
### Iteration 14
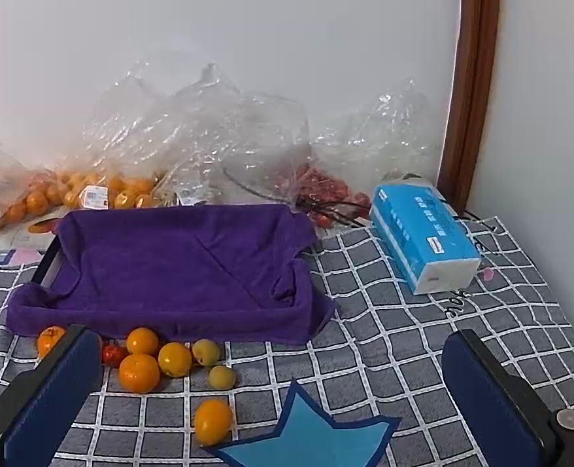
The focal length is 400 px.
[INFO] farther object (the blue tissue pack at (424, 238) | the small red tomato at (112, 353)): the blue tissue pack
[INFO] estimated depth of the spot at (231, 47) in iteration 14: 58.7 cm

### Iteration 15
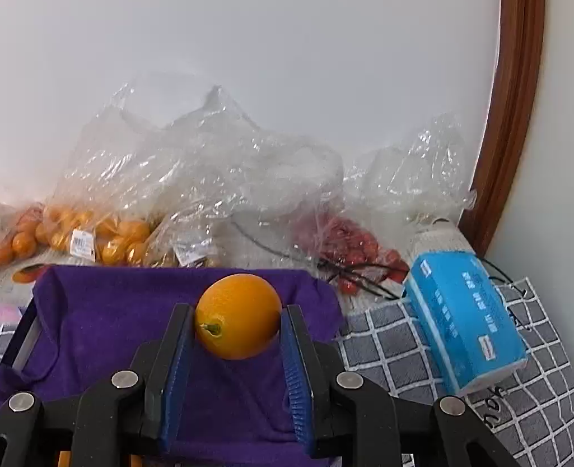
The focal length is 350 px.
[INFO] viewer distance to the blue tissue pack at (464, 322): 29.7 cm

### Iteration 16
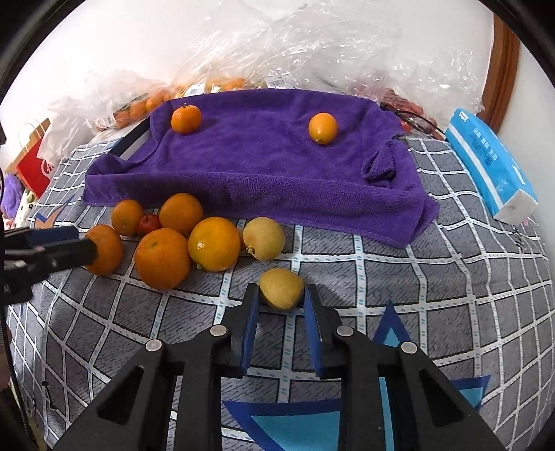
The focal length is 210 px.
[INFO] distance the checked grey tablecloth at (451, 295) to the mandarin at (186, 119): 32.3 cm
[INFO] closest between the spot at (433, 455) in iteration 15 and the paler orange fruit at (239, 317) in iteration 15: the spot at (433, 455) in iteration 15
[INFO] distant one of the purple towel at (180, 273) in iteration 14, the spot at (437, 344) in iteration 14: the purple towel at (180, 273) in iteration 14
